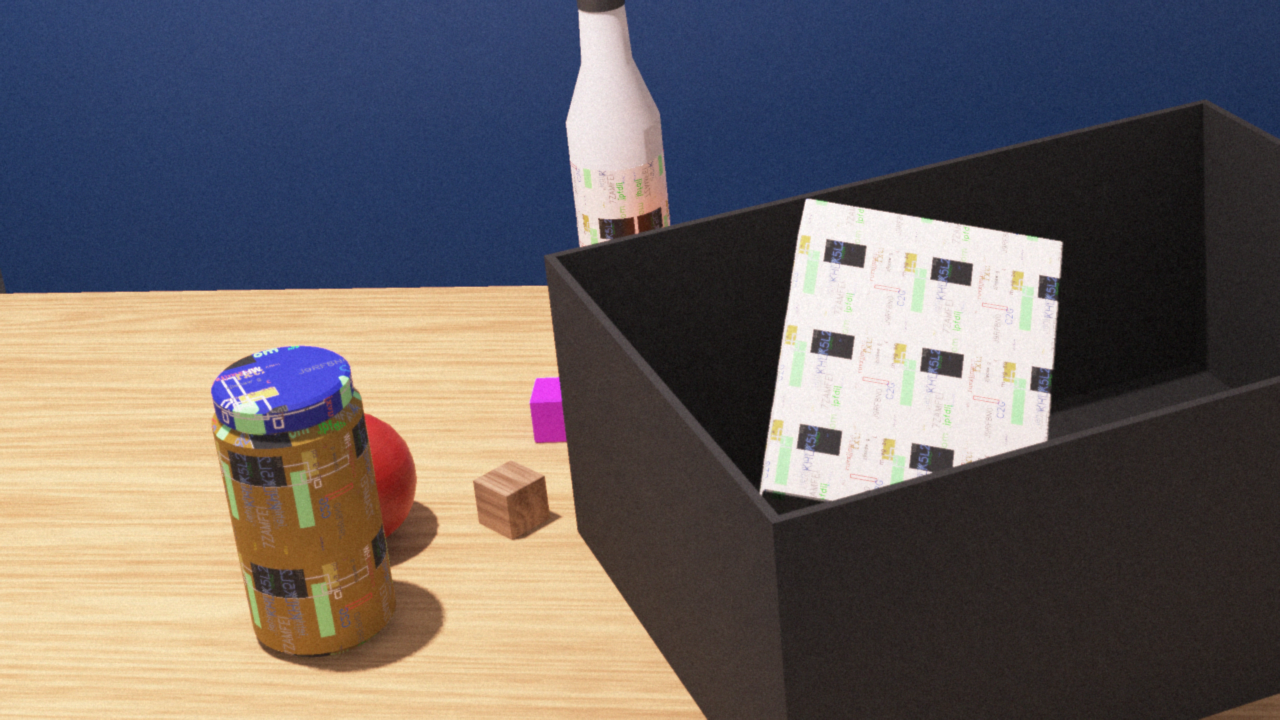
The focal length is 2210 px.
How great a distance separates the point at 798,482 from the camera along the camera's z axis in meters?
1.008

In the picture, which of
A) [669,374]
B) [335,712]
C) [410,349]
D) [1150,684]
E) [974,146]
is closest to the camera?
[1150,684]

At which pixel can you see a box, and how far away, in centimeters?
[907,352], 104.7 centimeters

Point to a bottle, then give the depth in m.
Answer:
[614,133], 1.383 m

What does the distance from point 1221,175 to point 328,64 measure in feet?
2.449

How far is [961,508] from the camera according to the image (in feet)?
3.064

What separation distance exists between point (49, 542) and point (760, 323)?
1.410ft

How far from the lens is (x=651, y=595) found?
3.654ft

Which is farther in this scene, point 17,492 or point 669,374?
point 17,492

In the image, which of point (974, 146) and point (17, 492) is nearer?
point (17, 492)

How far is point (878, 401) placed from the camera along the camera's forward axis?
40.66 inches

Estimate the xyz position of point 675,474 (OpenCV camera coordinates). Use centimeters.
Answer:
(1.6, 5.3, 102.0)

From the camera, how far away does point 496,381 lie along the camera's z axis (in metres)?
1.403

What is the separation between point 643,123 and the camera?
1.389m

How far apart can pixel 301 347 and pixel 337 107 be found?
63.5 cm

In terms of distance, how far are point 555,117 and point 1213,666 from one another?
2.726 feet

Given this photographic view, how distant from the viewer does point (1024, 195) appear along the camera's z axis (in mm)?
1242

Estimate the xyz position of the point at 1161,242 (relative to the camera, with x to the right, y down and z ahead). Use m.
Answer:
(0.304, -0.068, 1.289)

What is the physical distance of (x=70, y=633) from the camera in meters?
1.189
